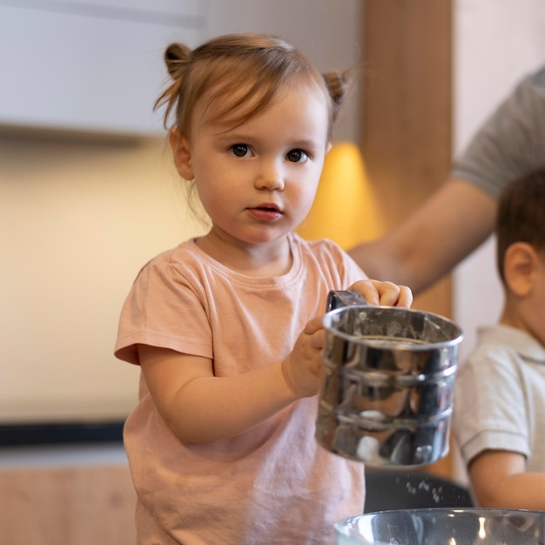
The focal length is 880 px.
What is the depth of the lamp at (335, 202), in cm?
229.9
